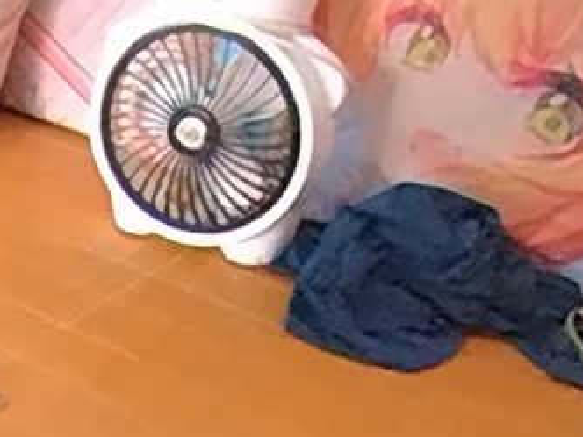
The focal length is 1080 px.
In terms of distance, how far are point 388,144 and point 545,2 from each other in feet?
0.604

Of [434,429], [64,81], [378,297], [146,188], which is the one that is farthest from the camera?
[64,81]

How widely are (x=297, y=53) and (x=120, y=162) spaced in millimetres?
208

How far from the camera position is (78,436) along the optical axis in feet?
2.329

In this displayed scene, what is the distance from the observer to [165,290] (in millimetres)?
919

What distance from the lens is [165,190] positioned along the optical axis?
3.243 ft

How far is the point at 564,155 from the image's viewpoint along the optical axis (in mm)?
935

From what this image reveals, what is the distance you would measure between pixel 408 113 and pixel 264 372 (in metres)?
0.298

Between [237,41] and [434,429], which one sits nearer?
[434,429]

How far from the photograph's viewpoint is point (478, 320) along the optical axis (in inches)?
35.76

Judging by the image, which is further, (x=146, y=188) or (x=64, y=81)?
(x=64, y=81)

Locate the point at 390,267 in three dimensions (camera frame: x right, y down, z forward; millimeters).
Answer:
(81, 41, 915)

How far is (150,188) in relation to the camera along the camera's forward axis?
1.001 m

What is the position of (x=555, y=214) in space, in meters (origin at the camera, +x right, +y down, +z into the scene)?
(0.221, -0.004, 0.951)

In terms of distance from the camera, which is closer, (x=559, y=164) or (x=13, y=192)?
(x=559, y=164)

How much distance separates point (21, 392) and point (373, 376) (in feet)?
0.888

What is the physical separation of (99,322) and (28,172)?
0.328m

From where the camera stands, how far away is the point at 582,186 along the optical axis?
0.932 metres

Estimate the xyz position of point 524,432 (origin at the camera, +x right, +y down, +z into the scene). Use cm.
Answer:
(16.4, 15.3, 80.3)

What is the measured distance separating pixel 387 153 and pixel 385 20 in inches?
5.02

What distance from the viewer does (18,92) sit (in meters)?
1.227

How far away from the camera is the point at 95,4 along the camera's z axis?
111.9 centimetres

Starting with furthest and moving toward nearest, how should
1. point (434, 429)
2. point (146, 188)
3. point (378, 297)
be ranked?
point (146, 188) > point (378, 297) > point (434, 429)
